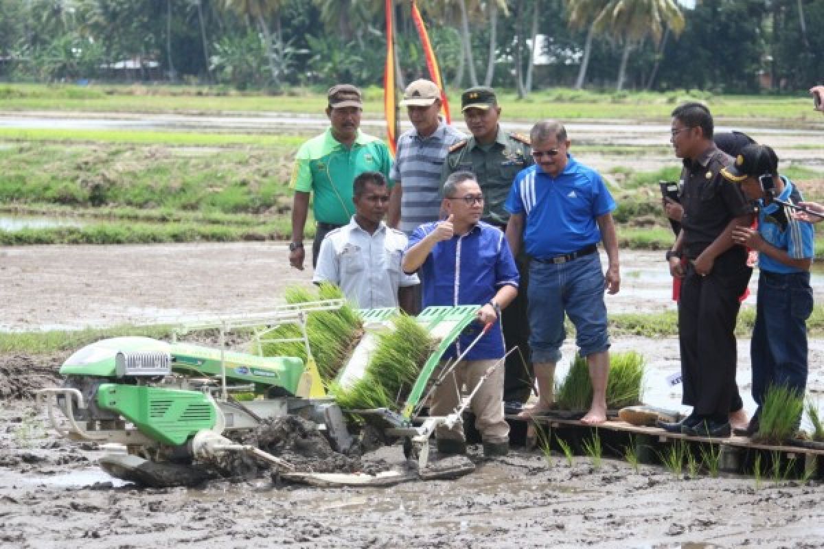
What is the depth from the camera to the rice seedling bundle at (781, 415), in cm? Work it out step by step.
Edges: (786, 386), (769, 443)
Real size across the line of sight ≈ 30.7 cm
Size in the image = sqrt((786 - 769)^2 + (443 - 386)^2) = 59 px
Focal length ≈ 2720 px
Distance from the camera = focal length * real size / size in the image = 2720 * 30.7 / 59 = 1415.3 cm
